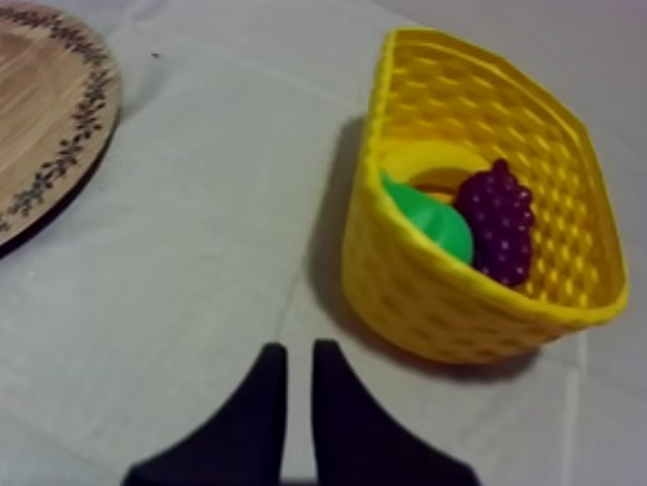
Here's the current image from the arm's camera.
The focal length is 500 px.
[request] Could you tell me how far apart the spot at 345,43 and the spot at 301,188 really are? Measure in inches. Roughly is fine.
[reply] Approximately 8 inches.
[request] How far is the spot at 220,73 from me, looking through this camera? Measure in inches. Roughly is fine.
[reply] Approximately 16 inches.
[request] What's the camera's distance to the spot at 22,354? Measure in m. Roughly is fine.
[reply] Approximately 0.23 meters.
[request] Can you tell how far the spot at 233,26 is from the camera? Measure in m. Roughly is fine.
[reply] Approximately 0.44 meters.
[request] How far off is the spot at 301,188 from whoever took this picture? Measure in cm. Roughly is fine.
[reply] Approximately 36 centimeters.
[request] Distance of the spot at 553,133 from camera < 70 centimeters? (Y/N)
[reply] Y.
